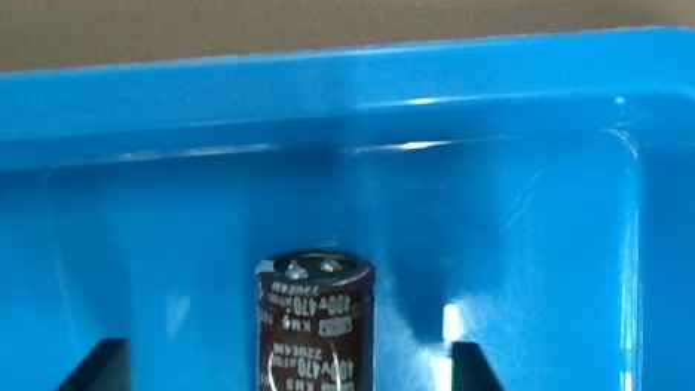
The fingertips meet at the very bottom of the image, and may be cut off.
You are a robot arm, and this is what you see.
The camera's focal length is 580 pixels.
gap fingertips the dark brown capacitor at x=314, y=376 (m) = 0.03
